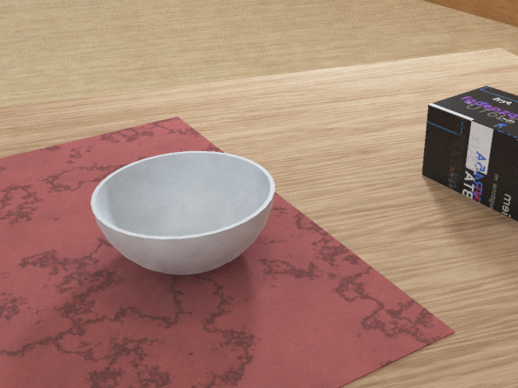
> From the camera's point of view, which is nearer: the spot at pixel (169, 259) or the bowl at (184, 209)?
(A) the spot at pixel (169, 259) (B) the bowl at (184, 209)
(A) the spot at pixel (169, 259)
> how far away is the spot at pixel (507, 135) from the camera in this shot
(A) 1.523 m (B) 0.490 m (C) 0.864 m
(B) 0.490 m
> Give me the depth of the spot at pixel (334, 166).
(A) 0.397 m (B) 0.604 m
(B) 0.604 m
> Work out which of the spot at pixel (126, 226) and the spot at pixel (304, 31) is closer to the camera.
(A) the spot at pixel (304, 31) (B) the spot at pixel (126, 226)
(B) the spot at pixel (126, 226)
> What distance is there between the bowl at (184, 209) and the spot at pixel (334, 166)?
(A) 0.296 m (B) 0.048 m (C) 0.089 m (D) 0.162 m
(D) 0.162 m
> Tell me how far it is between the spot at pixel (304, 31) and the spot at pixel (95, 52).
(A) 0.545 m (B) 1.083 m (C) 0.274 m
(B) 1.083 m
